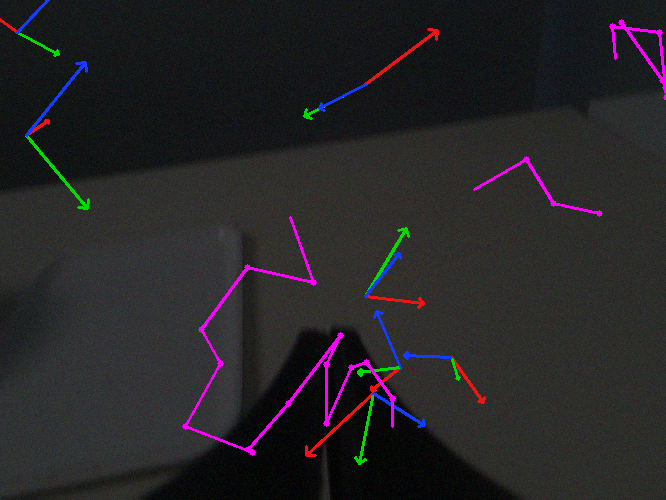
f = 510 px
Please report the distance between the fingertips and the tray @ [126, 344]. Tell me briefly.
Around 32.3 centimeters to the tray @ [126, 344].
